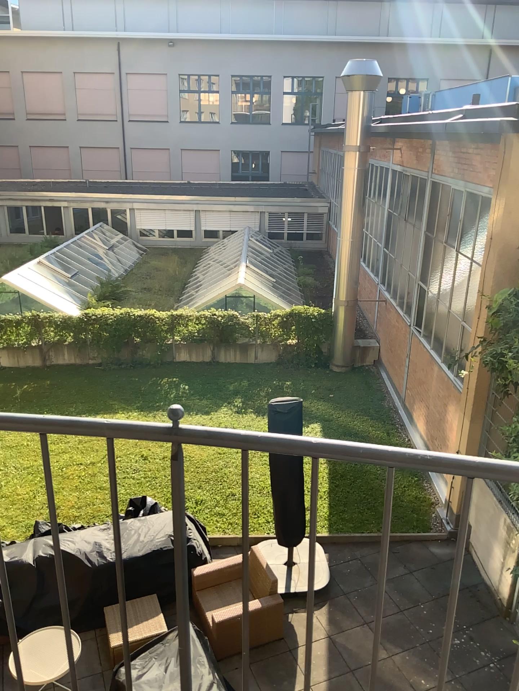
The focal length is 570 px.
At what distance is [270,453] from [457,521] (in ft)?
1.13

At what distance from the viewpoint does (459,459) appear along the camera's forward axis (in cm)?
93

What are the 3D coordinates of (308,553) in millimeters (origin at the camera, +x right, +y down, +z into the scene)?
(88, 388, 1061)

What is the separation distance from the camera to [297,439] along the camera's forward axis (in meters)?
0.99

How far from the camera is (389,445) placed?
1.61m

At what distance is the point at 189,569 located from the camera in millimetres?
1138

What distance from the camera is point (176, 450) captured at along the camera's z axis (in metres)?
1.04

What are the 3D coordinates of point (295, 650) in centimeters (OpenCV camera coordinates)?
(7, 60, 113)

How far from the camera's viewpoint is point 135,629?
1.18 meters

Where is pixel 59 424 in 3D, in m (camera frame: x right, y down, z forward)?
(-0.37, 0.15, 1.04)

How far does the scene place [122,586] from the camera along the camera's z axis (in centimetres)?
115

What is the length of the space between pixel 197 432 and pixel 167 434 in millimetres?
53

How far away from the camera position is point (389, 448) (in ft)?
3.13

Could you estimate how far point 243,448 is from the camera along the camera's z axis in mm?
1044
